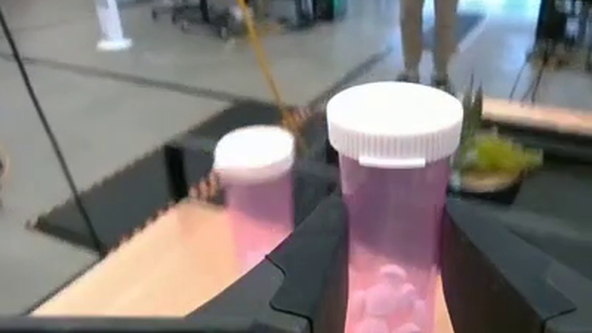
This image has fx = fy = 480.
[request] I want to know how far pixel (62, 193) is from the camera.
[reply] about 2.21 m
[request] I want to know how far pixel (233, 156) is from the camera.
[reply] about 0.17 m
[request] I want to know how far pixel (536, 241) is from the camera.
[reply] about 0.16 m
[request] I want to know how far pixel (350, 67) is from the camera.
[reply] about 3.48 m
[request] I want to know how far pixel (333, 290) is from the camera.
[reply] about 0.08 m
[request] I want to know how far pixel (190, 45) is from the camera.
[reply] about 4.13 m
